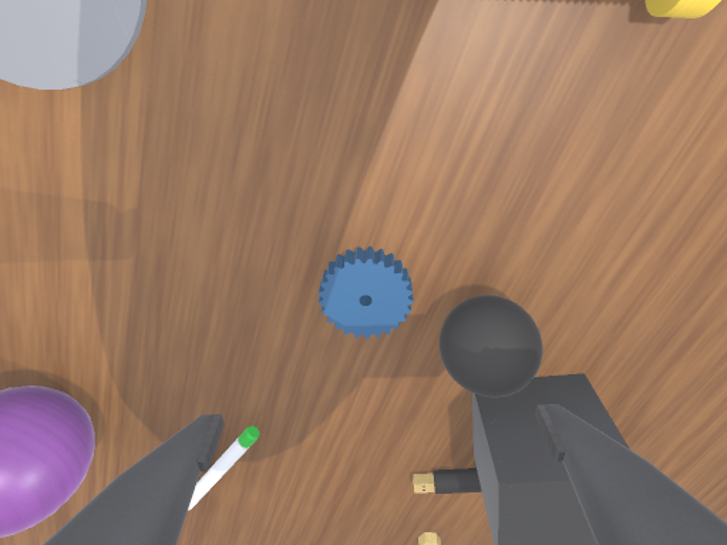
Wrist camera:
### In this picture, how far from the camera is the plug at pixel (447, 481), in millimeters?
about 251 millimeters

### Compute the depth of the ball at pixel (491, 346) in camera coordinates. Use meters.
about 0.165 meters

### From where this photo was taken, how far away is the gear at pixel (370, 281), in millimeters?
about 183 millimeters

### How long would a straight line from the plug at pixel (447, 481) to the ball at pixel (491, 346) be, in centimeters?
about 12.5 centimeters

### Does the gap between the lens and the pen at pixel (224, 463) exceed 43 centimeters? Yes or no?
no

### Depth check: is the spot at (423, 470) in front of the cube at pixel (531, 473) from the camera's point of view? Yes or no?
no

